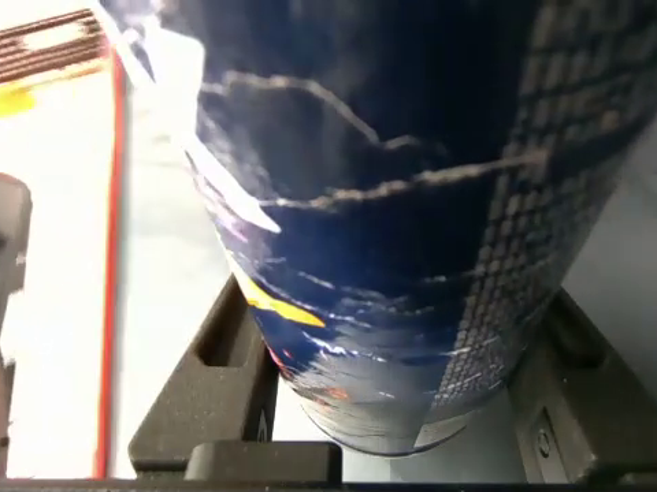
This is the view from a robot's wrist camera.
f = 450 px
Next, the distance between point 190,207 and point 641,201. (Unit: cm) 26.3
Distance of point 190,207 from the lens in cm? 28.5
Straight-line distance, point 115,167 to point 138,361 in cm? 14.6
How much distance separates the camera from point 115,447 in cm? 20.1
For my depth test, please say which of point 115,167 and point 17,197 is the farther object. point 17,197
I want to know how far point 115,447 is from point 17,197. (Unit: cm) 39.3
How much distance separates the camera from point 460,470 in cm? 18.8
